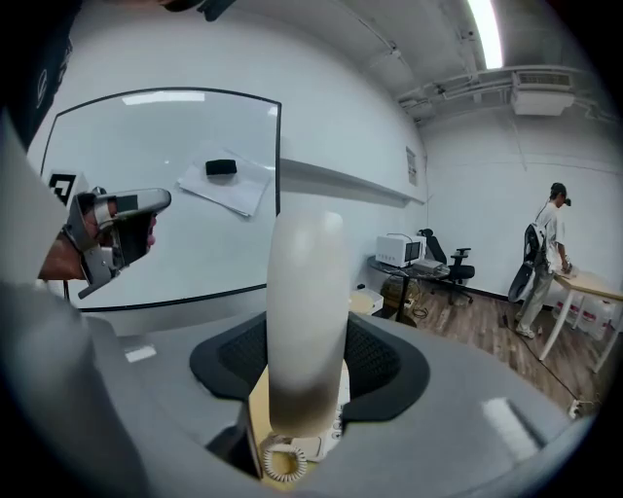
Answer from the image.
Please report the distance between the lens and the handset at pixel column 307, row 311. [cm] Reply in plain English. The distance between the lens and the handset at pixel column 307, row 311 is 7 cm.
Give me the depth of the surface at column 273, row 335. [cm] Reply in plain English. From the viewpoint of this photo, the surface at column 273, row 335 is 8 cm away.
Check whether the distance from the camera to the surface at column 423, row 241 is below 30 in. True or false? false
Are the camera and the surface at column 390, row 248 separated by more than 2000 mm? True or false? false
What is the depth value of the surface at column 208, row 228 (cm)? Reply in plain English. The range from the camera to the surface at column 208, row 228 is 49 cm.
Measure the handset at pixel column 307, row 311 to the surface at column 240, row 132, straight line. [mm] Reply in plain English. A string stretched from the handset at pixel column 307, row 311 to the surface at column 240, row 132 would measure 720 mm.
